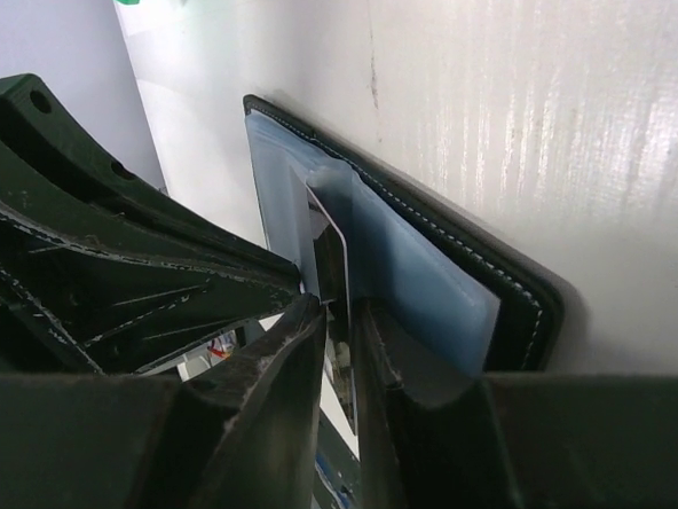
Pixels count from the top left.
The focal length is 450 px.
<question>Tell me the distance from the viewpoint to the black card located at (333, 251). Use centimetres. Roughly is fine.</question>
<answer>14 cm.</answer>
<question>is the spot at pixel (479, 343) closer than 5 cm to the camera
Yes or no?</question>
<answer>no</answer>
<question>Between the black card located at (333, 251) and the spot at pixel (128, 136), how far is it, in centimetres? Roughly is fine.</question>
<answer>approx 64 cm</answer>
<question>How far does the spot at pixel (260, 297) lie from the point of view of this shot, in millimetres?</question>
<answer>It's about 177 mm away.</answer>
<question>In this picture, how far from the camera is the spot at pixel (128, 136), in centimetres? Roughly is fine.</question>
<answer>It's about 67 cm away.</answer>
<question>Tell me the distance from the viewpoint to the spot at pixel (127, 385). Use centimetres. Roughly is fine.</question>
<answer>3 cm.</answer>
